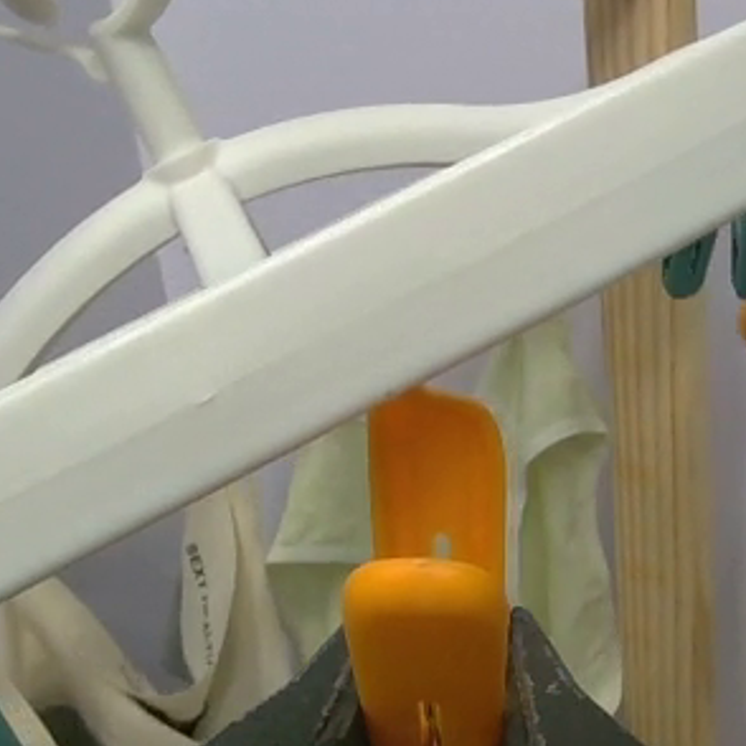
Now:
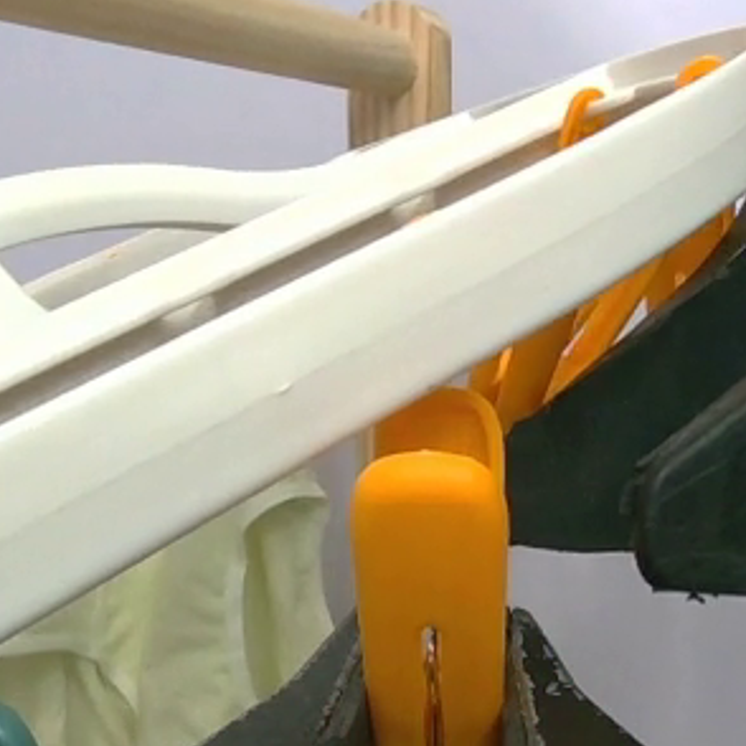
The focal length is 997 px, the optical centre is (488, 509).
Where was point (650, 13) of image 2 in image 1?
out of view
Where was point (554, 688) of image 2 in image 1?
on the gripper
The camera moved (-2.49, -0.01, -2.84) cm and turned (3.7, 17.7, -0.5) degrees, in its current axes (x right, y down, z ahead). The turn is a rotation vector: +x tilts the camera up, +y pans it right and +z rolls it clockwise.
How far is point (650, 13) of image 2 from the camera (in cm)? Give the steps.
Match in image 1: out of view, so can't triangulate
Depth ≈ 52.6 cm
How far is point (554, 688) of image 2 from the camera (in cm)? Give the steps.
Match in image 1: it moves with the camera, so can't triangulate
Depth ≈ 10.8 cm
